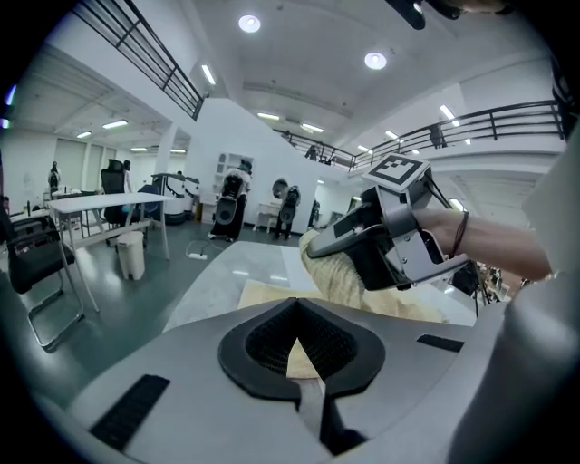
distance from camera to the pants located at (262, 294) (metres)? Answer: About 0.252 metres.
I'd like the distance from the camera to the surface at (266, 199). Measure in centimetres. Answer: Close to 376.8 centimetres.
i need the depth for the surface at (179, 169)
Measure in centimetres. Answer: About 447.0 centimetres from the camera.
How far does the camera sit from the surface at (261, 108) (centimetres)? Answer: Roughly 595.9 centimetres from the viewpoint.
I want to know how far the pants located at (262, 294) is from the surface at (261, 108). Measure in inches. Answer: Around 358.4 inches, point to point.
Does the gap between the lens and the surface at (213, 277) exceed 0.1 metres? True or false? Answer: True
